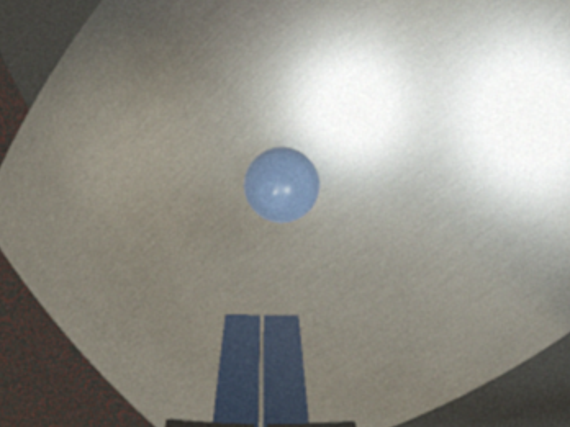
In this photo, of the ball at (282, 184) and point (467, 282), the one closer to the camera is the ball at (282, 184).
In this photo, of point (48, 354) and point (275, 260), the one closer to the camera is point (275, 260).
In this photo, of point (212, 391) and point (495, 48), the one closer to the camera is point (495, 48).
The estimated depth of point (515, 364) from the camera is 9.4 inches.
